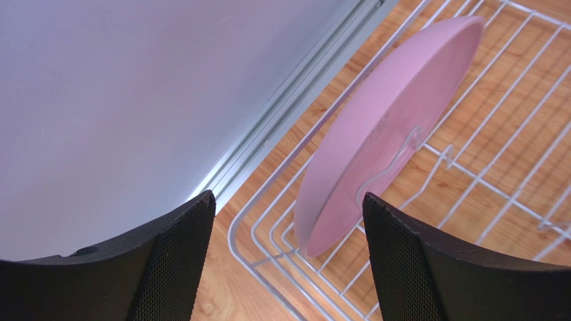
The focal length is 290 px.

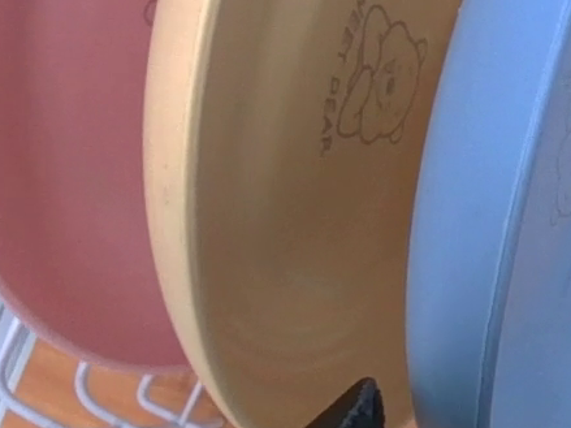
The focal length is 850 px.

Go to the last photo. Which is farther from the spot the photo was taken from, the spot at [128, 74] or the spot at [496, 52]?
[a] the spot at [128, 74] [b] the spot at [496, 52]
[a]
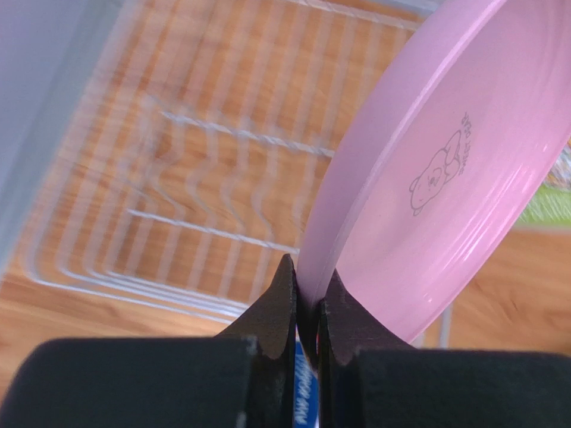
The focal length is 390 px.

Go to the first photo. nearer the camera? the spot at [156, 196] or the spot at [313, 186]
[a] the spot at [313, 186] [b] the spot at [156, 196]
[a]
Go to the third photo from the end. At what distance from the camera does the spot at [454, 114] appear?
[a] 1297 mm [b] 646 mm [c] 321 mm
[c]
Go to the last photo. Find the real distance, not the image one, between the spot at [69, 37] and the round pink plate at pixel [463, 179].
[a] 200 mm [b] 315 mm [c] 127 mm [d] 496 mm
[d]
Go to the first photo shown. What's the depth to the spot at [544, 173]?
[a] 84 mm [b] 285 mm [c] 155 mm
[b]
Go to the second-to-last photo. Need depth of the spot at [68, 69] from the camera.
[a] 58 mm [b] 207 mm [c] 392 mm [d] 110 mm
[b]
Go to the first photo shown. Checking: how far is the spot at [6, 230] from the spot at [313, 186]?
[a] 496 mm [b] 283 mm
[b]
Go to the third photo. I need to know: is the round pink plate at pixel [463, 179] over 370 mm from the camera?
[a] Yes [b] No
[b]
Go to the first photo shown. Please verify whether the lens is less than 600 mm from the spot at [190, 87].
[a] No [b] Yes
[b]
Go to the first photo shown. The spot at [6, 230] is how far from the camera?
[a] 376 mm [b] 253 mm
[b]
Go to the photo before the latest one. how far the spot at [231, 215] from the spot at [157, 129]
25 mm
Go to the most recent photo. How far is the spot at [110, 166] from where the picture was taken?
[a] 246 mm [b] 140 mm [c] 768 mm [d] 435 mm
[d]
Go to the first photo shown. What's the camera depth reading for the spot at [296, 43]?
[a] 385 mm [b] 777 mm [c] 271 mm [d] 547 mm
[a]
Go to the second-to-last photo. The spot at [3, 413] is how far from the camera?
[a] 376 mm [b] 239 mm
[a]
